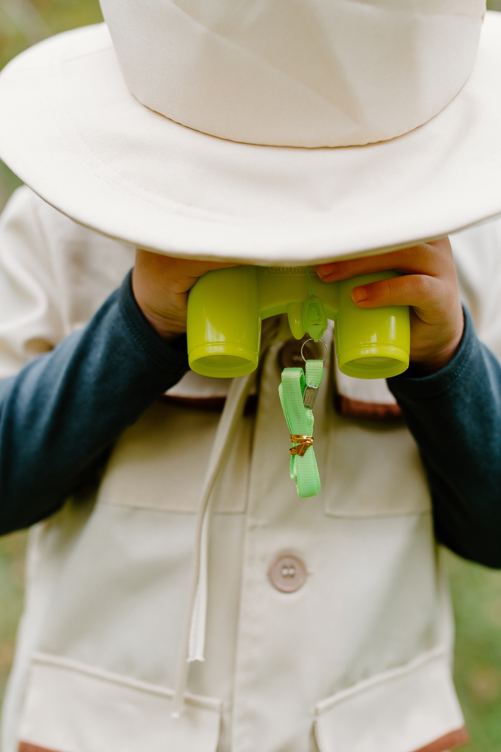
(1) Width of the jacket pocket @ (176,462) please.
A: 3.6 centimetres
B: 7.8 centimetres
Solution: B
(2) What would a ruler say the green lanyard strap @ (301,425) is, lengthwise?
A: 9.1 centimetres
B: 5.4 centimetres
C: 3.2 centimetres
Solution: B
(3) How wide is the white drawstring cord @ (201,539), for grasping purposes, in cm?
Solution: 0.6 centimetres
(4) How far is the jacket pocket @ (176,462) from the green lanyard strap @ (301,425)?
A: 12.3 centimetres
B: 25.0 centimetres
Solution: A
